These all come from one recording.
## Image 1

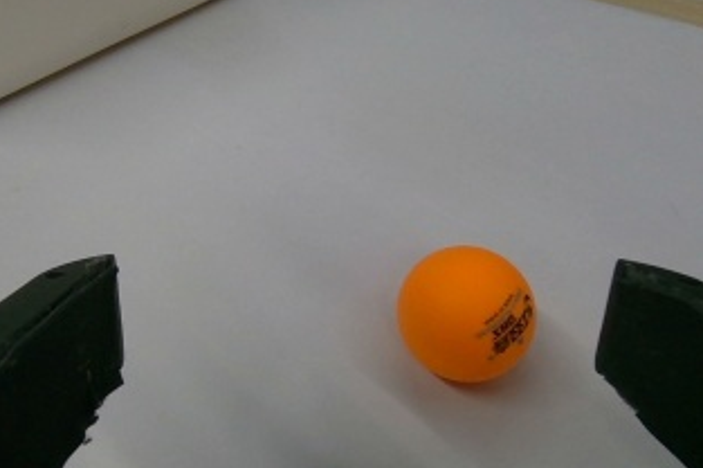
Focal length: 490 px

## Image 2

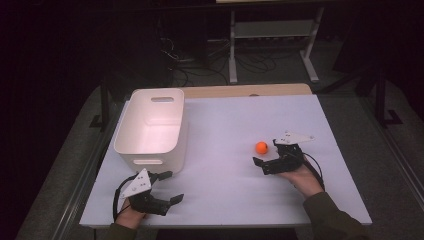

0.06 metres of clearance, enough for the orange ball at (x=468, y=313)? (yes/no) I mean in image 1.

Yes

